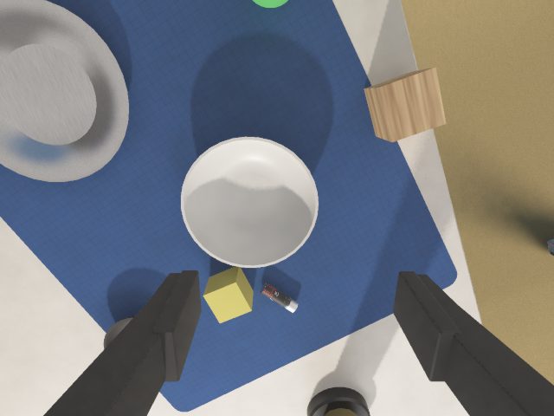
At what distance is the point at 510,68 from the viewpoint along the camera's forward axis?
1144 millimetres

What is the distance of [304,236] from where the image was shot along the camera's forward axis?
0.366 metres

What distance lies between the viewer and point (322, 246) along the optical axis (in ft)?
1.346

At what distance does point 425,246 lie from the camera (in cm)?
41.3

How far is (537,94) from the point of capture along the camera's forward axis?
1172 mm

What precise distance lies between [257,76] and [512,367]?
32.9cm

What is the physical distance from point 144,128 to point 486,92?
1.230m

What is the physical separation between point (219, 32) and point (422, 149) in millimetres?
251

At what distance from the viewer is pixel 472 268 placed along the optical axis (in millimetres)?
1384

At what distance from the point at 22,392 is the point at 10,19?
47.7 cm

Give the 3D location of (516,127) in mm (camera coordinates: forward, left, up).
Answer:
(1207, -865, 290)

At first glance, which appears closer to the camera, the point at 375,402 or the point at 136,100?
the point at 136,100

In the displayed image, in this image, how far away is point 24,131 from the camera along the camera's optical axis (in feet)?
1.169

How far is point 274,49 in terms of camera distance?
340 mm

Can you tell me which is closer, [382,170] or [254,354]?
[382,170]

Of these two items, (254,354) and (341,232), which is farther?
(254,354)

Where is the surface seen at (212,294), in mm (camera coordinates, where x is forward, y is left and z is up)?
(380, 73, -98)
